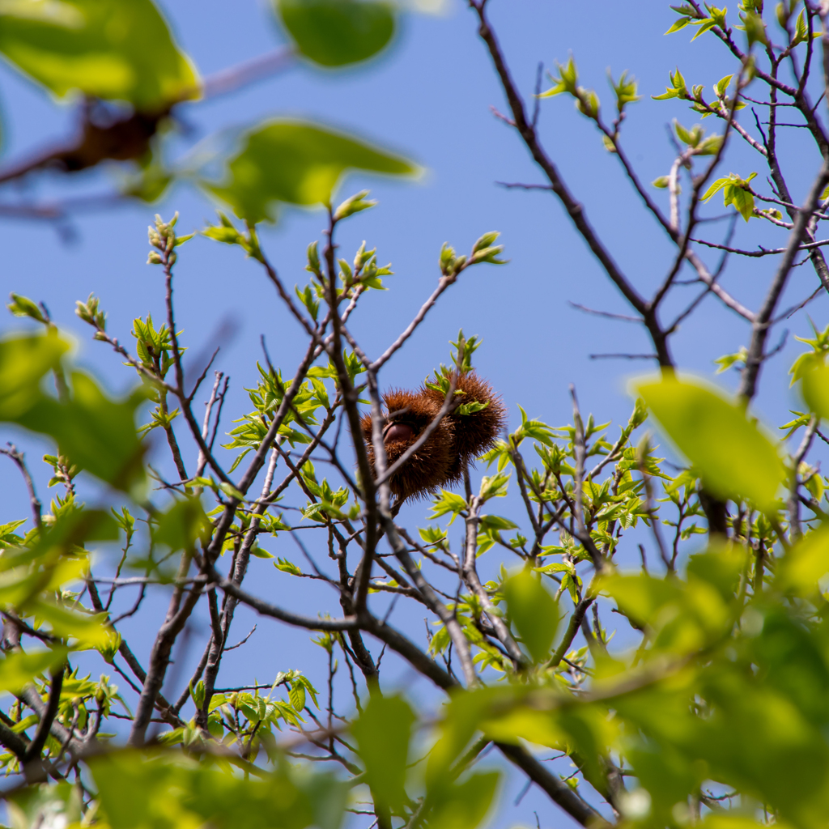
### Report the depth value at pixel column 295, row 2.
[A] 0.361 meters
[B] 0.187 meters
[A]

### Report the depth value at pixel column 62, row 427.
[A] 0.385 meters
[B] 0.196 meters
[A]

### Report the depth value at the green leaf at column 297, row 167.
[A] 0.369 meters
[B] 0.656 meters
[A]

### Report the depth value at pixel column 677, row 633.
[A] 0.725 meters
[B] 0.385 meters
[B]

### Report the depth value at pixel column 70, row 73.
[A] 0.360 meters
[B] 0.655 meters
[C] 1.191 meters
[A]

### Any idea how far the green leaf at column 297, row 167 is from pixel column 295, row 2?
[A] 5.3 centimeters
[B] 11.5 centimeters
[A]

